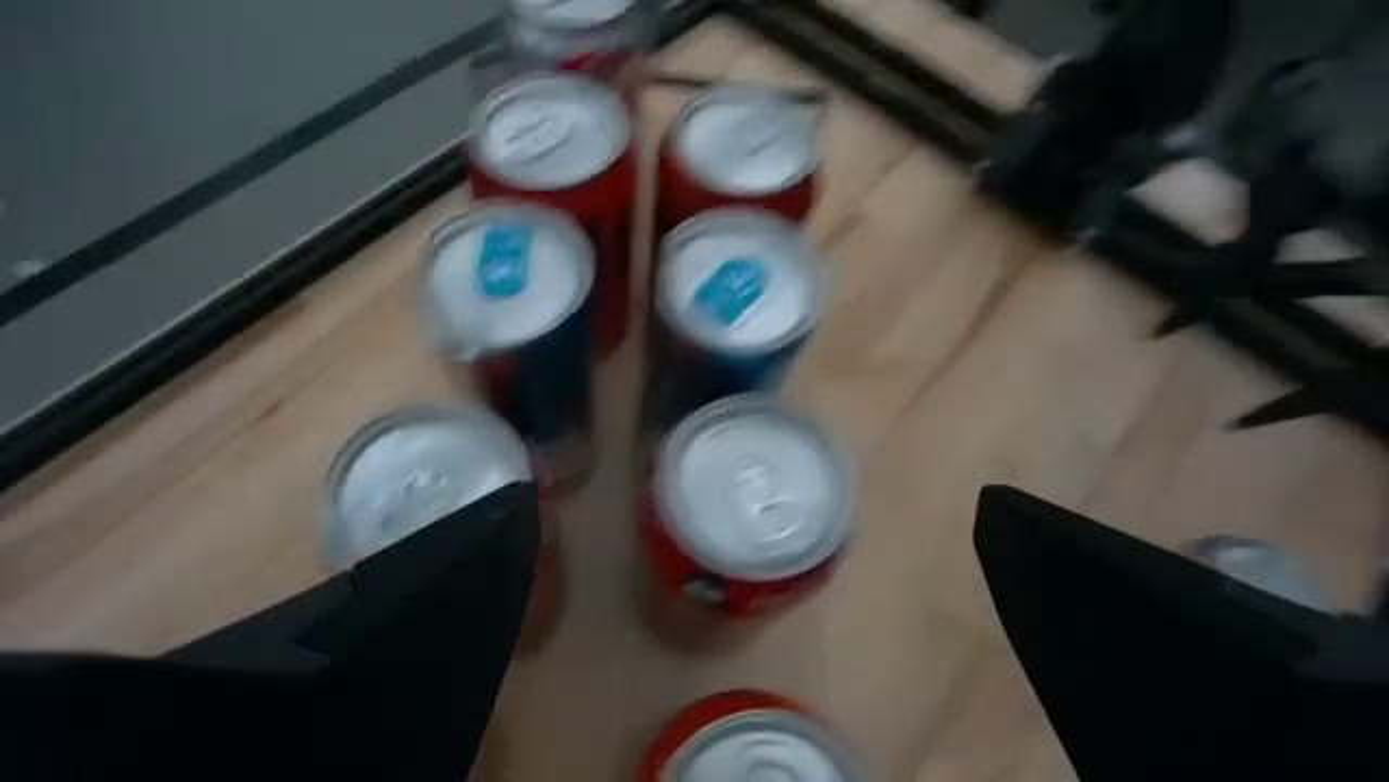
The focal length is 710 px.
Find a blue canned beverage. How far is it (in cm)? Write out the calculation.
Pixel: (508, 253)
Edge pixels: (433, 345), (589, 343)
Size in the image = √((589 − 433)² + (345 − 343)²) = 156 px
True size ≈ 4.6 cm
Distance = focal length × true size / size in the image = 710 × 4.6 / 156 = 20.9 cm
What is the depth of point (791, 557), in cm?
18.8
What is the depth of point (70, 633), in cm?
39.4
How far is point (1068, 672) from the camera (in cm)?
8.4
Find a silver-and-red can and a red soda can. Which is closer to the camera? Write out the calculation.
Silver-and-red can: pixel (745, 518), depth ≈ 19.3 cm
Red soda can: pixel (741, 144), depth ≈ 25.6 cm
Depths: 19.3 < 25.6
Closer to the camera: silver-and-red can
